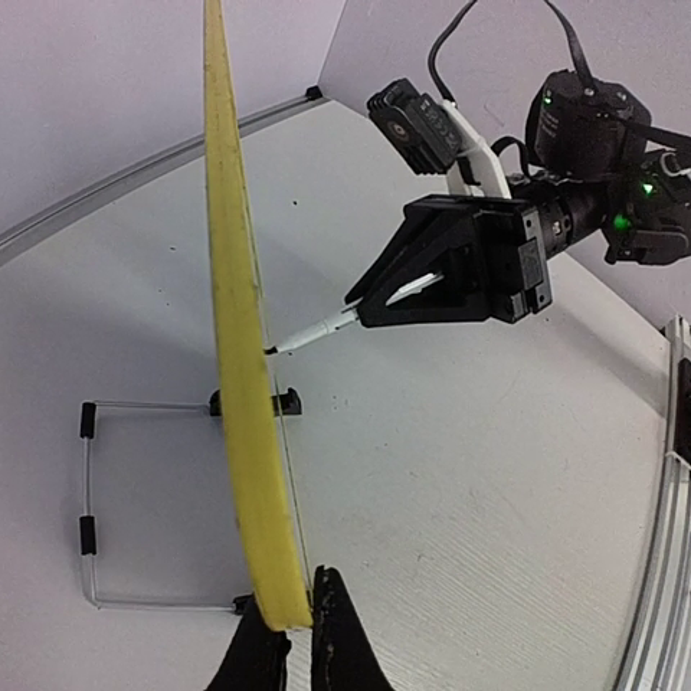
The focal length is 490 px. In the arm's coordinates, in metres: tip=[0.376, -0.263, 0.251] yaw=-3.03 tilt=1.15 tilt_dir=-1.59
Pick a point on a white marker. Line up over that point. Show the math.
White marker: pixel (337, 323)
Spot straight below the gripper: (210, 643)
Offset right in the picture ≈ 0.041 m
Offset up in the picture ≈ 0.154 m
Picture right, in the arm's axes = (cos(yaw), sin(yaw)) = (cos(-3.03), sin(-3.03)) = (-0.994, -0.111)
Picture up, in the arm's axes = (-sin(yaw), cos(yaw)) = (0.111, -0.994)
Move = offset right × picture right + offset up × picture up = 0.041 × (-0.994, -0.111) + 0.154 × (0.111, -0.994) = (-0.024, -0.158) m
New position = tip + move = (0.376, -0.263) + (-0.024, -0.158) = (0.352, -0.421) m
Distance to move = √((-0.024)² + (-0.158)²) = 0.160 m
Lined up before the move (within 0.02 m)? 0.160 ≥ 0.02, so no
